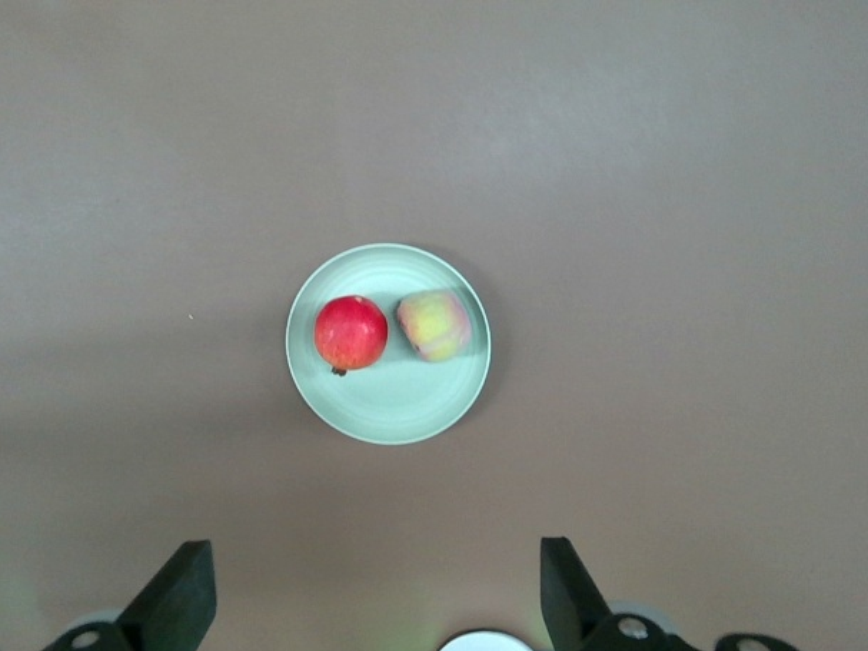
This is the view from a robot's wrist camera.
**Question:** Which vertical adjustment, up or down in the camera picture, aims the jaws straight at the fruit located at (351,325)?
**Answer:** up

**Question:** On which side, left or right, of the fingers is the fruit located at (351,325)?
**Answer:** left

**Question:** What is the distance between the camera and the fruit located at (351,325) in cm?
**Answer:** 55.4

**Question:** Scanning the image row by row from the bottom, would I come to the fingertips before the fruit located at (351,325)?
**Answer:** yes

